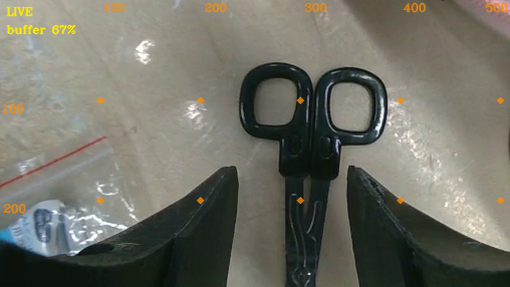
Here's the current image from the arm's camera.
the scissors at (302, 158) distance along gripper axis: 1.7 cm
